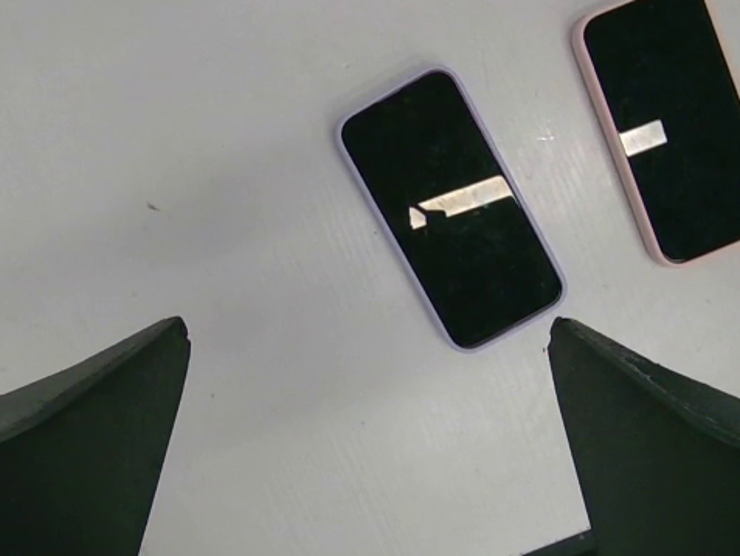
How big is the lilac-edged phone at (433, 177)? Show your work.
Physical size ~ 14.5 cm
Opposite edges: (388, 95), (515, 325)
Size in pixels = sqrt((515 - 388)**2 + (325 - 95)**2) = 263 px
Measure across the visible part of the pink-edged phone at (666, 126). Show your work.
Physical size ~ 7.5 cm
Opposite edges: (610, 147), (739, 100)
Size in pixels = sqrt((739 - 610)**2 + (147 - 100)**2) = 137 px
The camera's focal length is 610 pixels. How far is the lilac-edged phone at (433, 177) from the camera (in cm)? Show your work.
Depth = focal length * physical size / size in pixels = 610 * 14.5 / 263 = 33.6 cm
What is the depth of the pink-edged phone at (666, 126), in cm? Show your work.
Depth = focal length * physical size / size in pixels = 610 * 7.5 / 137 = 33.4 cm
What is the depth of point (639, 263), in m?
0.348
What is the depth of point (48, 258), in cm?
34.5
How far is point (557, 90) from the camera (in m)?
0.339
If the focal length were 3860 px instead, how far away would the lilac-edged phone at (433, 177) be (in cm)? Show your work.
Depth = focal length * physical size / size in pixels = 3860 * 14.5 / 263 = 212.8 cm
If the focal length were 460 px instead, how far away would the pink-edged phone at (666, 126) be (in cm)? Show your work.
Depth = focal length * physical size / size in pixels = 460 * 7.5 / 137 = 25.2 cm
